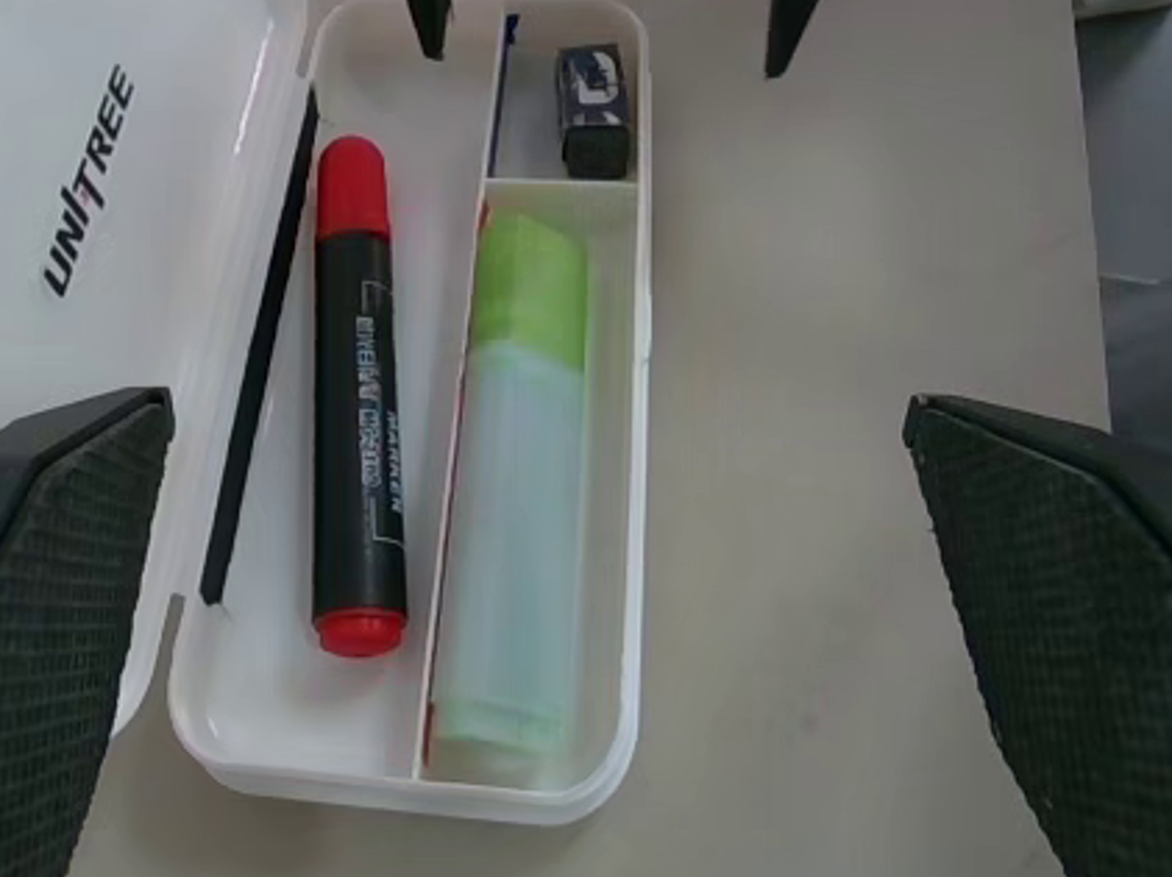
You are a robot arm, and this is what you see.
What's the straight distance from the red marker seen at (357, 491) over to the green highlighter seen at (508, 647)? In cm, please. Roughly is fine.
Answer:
4 cm
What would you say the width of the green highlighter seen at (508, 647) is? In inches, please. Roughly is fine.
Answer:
1 in
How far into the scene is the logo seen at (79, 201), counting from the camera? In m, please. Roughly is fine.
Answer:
0.20 m
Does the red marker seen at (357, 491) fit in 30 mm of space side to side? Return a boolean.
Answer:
true
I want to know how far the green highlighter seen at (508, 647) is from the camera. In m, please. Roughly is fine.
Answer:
0.21 m
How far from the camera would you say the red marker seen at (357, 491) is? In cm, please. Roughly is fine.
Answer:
22 cm
